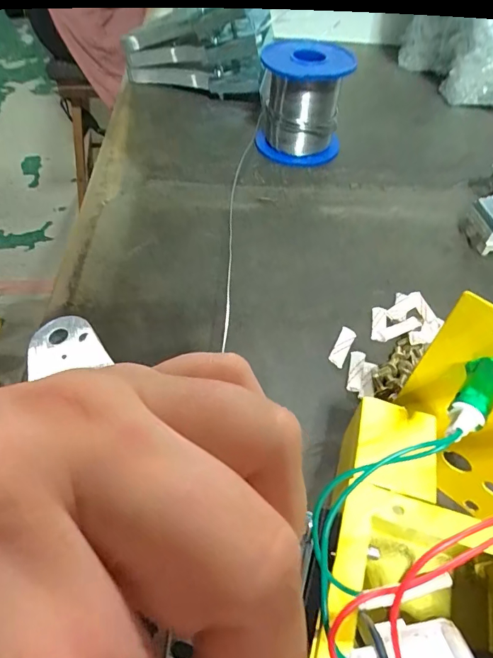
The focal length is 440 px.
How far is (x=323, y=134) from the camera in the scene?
1.094 feet

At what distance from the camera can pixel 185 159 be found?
0.34m

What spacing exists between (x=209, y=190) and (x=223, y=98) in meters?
0.16

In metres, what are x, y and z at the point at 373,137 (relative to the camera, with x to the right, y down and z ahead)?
(0.108, -0.162, 0.369)

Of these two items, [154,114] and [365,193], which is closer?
[365,193]

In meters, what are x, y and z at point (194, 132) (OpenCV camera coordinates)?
(-0.045, -0.169, 0.374)

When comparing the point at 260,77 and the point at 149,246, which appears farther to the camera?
the point at 260,77

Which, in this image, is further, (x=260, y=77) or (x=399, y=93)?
(x=399, y=93)

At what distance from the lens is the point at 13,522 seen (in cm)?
6.1

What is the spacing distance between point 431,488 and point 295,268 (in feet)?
0.51

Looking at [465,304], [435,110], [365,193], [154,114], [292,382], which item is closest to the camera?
[465,304]

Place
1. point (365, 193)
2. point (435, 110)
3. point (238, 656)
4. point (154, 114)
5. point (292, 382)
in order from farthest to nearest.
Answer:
point (435, 110)
point (154, 114)
point (365, 193)
point (292, 382)
point (238, 656)

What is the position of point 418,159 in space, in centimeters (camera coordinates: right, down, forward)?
(13.7, -13.5, 34.8)

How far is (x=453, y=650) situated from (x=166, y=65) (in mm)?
458

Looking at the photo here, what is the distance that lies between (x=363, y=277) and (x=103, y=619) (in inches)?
8.94

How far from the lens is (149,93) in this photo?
1.334 feet

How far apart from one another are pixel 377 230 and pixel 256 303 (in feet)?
0.35

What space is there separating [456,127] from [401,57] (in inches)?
5.43

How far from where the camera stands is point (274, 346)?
216 millimetres

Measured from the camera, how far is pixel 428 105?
0.41 m

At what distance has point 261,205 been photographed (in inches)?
11.70

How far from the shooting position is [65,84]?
105.2cm

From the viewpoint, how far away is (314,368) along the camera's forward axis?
211 mm
